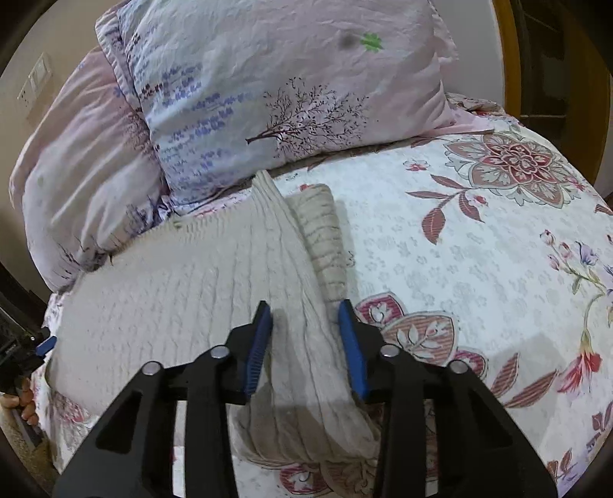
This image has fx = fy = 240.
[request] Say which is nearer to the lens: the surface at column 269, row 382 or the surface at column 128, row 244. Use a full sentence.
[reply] Of the surface at column 128, row 244 and the surface at column 269, row 382, the one nearer the lens is the surface at column 269, row 382.
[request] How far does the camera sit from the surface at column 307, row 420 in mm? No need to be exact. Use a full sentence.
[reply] The surface at column 307, row 420 appears at a camera distance of 85 millimetres.
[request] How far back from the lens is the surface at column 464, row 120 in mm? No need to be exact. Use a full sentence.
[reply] The photo places the surface at column 464, row 120 at a depth of 238 millimetres.
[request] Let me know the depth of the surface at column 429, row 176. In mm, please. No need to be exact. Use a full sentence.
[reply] Measured from the camera, the surface at column 429, row 176 is 196 millimetres away.
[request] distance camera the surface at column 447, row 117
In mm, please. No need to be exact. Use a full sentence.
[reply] The distance between the lens and the surface at column 447, row 117 is 233 millimetres.
